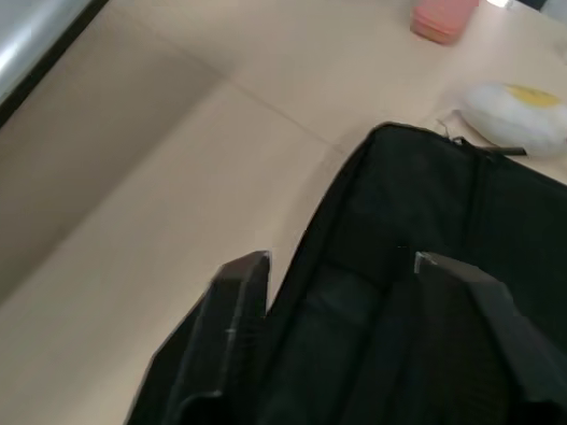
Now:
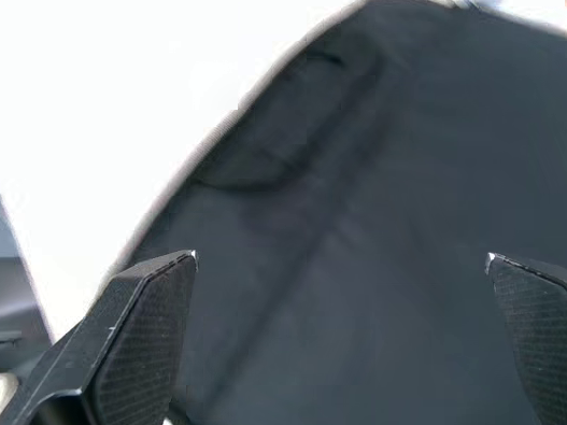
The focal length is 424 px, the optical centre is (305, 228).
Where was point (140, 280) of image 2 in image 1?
on the gripper
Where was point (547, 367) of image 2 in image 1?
on the gripper
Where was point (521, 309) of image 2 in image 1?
on the gripper
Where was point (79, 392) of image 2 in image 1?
on the gripper
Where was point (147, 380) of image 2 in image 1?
on the gripper
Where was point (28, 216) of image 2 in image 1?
out of view
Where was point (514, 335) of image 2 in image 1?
on the gripper
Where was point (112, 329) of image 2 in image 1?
on the gripper
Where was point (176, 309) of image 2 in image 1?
on the gripper
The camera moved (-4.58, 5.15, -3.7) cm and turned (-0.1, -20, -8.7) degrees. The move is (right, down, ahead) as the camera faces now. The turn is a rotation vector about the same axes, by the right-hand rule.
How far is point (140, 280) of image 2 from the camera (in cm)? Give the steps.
Same point in image 1: it moves with the camera, so can't triangulate
Depth by eye ≈ 7.7 cm
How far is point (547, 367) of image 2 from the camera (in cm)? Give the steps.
Same point in image 1: it moves with the camera, so can't triangulate
Depth by eye ≈ 8.0 cm
